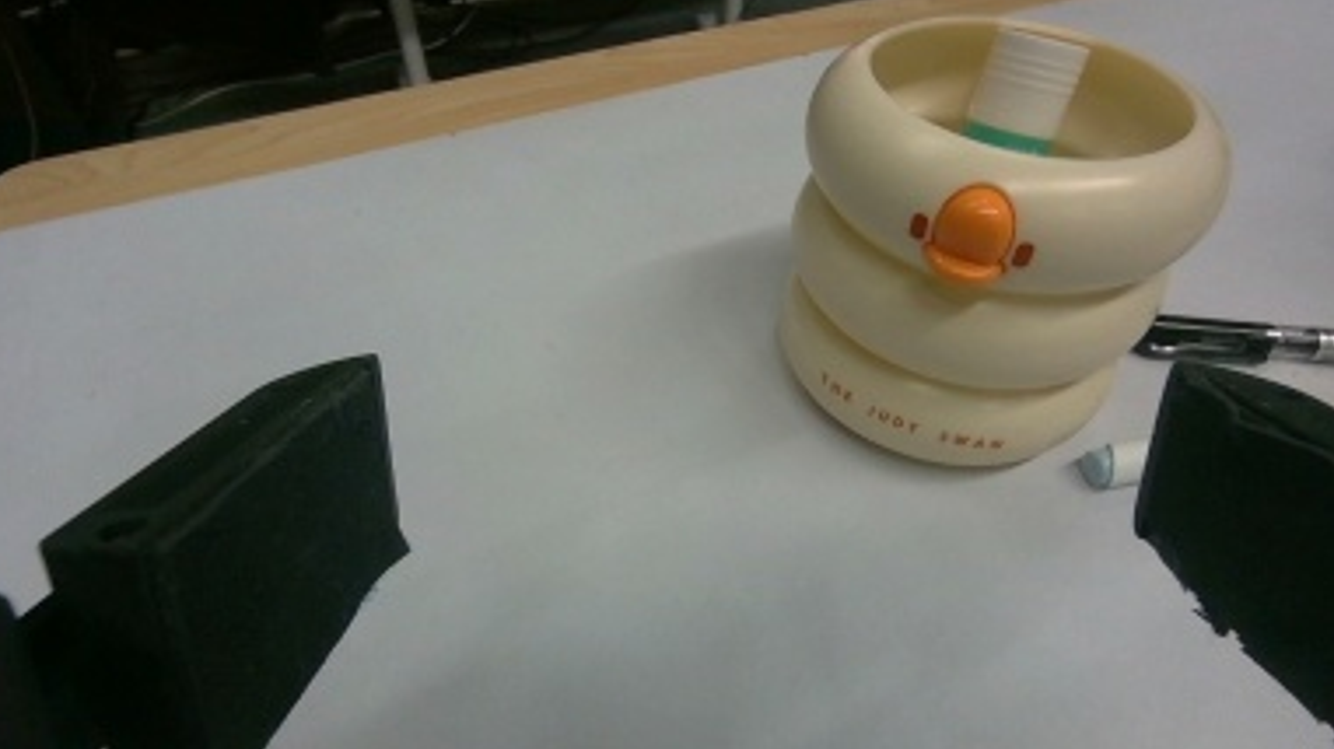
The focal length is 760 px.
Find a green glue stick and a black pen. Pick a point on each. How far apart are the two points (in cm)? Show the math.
Green glue stick: pixel (1034, 64), depth: about 20.5 cm
Black pen: pixel (1185, 337), depth: about 25.7 cm
Difference in the image plane: about 10.4 cm
Depth difference = 25.7 - 20.5 = 5.2 cm
Distance = sqrt(difference in the image plane^2 + depth difference^2) = sqrt(10.4^2 + 5.2^2) = 11.6 cm
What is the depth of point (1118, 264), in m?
0.164
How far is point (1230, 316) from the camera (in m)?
0.278
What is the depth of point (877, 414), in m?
0.211
